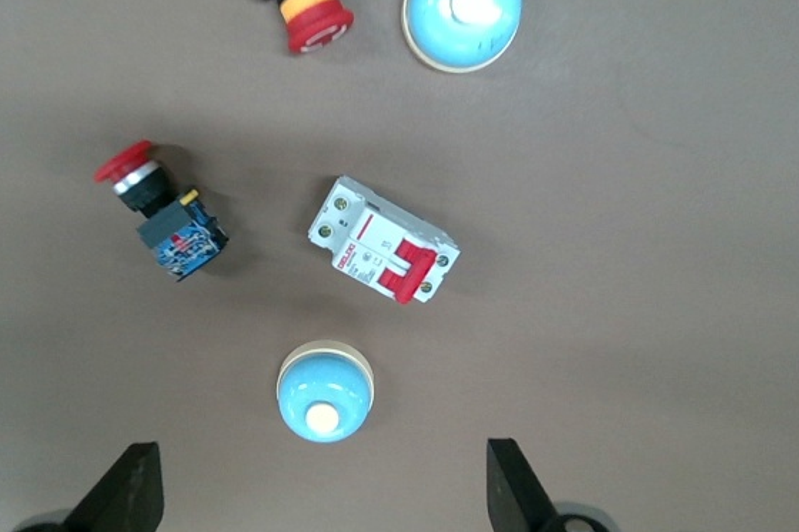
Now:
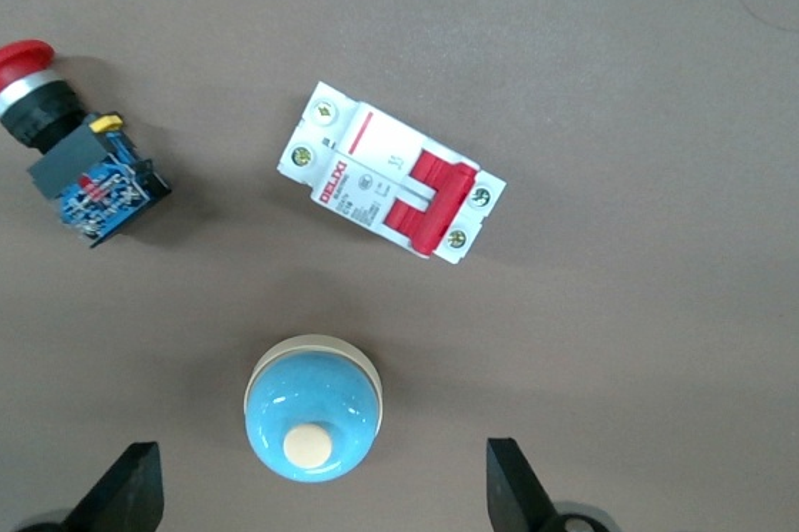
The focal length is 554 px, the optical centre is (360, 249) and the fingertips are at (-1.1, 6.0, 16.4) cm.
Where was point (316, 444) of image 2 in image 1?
[327, 417]
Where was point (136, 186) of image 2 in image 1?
[209, 241]
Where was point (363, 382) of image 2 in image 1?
[360, 375]
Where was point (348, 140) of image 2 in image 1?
[357, 230]
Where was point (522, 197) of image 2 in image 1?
[476, 250]
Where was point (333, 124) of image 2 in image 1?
[346, 211]
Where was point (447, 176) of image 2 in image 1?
[418, 255]
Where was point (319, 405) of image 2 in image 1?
[330, 391]
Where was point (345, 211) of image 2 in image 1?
[354, 274]
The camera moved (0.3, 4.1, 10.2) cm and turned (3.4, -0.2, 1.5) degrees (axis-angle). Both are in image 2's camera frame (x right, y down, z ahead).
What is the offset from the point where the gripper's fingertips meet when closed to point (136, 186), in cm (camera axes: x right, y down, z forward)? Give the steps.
In image 1: (209, 241)
Lens distortion: small
Corrected for the turn = (209, 241) rotated by (-3.4, 0.2, -1.5) degrees = (211, 278)
Disparity in y = 278 − 186 = 92 px
Pixels from centre = 278 − 249 = 29 px
Depth = (focal length × move down − pixels from centre × move ahead) ÷ disparity = (554 × 4.1 − 29 × 10.2) ÷ 92 = (2271.4 − 295.8) ÷ 92 = 1975.6 ÷ 92 = 21.5 cm
Right of the camera = (x − centre x) × depth ÷ focal length = (136 − 360) × 21.5 ÷ 554 = -8.7 cm
Down from the camera = (y − centre y) × depth ÷ focal length = (186 − 249) × 21.5 ÷ 554 = -2.4 cm
Offset = (right, down, depth) − fingertips = (-8.7, -2.4, 21.5) − (-1.1, 6.0, 16.4) = (-7.6, -8.4, 5.1) cm
Between the fingers? no
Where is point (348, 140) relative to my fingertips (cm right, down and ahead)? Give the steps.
In image 1: (357, 230)
Lens distortion: small
Corrected for the turn = (357, 230) rotated by (-3.4, 0.2, -1.5) degrees = (359, 263)
Disparity in y = 263 − 140 = 123 px
Pixels from centre = 263 − 249 = 14 px
Depth = (focal length × move down − pixels from centre × move ahead) ÷ disparity = (554 × 4.1 − 14 × 10.2) ÷ 123 = (2271.4 − 142.8) ÷ 123 = 2128.6 ÷ 123 = 17.3 cm
Right of the camera = (x − centre x) × depth ÷ focal length = (348 − 360) × 17.3 ÷ 554 = -0.4 cm
Down from the camera = (y − centre y) × depth ÷ focal length = (140 − 249) × 17.3 ÷ 554 = -3.4 cm
Offset = (right, down, depth) − fingertips = (-0.4, -3.4, 17.3) − (-1.1, 6.0, 16.4) = (0.7, -9.4, 0.9) cm
Between the fingers? no
